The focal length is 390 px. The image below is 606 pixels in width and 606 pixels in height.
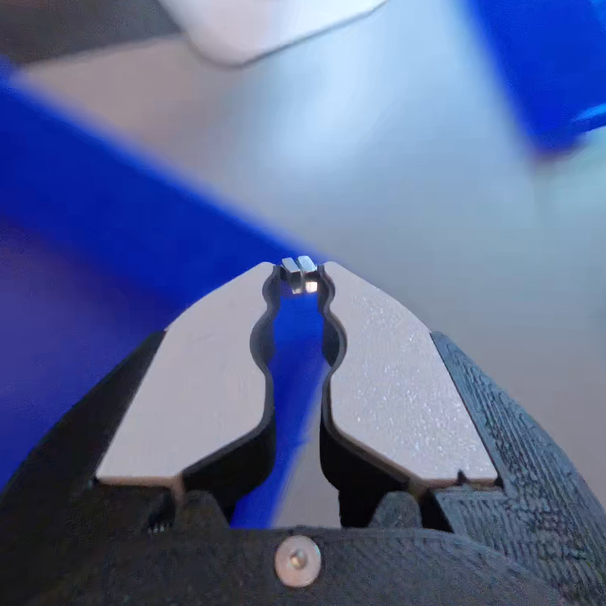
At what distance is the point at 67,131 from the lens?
0.153 meters

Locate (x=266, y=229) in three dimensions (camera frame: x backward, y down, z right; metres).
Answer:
(-0.174, -0.034, -0.017)

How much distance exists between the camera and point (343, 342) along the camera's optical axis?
0.093 meters

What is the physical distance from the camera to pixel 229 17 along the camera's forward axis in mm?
311

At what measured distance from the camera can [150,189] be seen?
169 mm

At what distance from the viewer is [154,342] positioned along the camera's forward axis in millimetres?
92

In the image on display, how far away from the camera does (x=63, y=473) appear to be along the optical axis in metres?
0.064

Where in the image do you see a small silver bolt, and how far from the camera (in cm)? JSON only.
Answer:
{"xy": [299, 280], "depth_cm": 13.4}

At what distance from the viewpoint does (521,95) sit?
443 millimetres

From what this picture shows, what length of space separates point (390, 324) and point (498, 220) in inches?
14.15

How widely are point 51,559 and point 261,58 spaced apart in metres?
0.360

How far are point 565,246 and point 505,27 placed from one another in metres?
0.255

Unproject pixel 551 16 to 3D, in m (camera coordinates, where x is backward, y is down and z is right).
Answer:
(-0.390, -0.292, 0.252)

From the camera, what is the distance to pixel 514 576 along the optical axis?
50 mm
